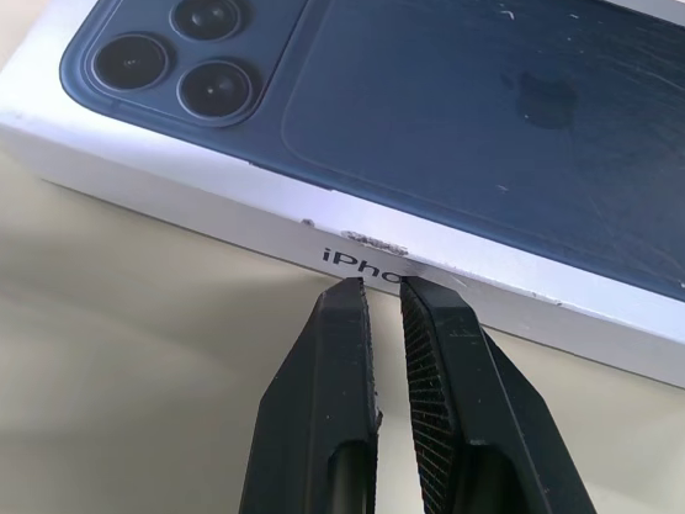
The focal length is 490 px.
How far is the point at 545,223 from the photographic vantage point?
0.10 metres

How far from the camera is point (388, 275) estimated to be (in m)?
0.10

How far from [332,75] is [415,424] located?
0.07m

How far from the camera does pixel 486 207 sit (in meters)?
0.10

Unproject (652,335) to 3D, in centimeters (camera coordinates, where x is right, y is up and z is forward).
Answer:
(5.9, -1.5, 9.3)

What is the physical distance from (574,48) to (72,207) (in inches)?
4.96

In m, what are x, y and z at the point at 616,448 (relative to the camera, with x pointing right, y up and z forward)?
(0.062, -0.043, 0.110)

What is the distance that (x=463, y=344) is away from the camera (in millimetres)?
69

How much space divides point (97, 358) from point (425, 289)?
2.80 inches

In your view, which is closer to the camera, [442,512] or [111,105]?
[442,512]

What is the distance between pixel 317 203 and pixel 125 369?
0.06m

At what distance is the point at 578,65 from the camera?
114mm

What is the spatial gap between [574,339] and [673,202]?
36mm

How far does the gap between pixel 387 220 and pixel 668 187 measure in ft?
0.21

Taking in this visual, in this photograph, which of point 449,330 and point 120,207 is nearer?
point 449,330

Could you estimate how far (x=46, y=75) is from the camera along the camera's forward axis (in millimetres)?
94

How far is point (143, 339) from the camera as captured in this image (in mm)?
106

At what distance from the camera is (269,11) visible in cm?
10.7

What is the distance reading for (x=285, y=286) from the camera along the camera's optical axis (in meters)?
0.11

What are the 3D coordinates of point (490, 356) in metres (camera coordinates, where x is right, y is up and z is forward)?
(0.021, -0.014, 0.068)

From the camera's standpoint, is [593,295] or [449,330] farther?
[593,295]
